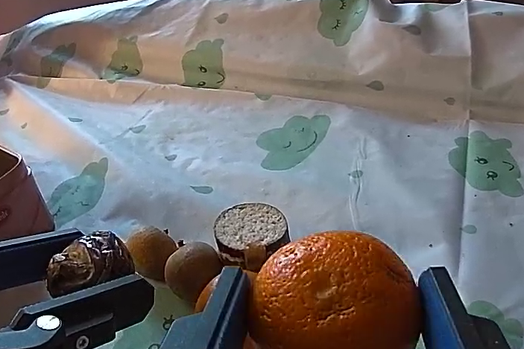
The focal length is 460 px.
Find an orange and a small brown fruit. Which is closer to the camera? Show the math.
Orange: at (335, 303), depth ~ 10.3 cm
Small brown fruit: at (191, 266), depth ~ 18.3 cm
Comparison: 10.3 < 18.3
Closer: orange
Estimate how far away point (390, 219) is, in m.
0.226
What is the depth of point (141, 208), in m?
0.245
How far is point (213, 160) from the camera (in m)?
0.284
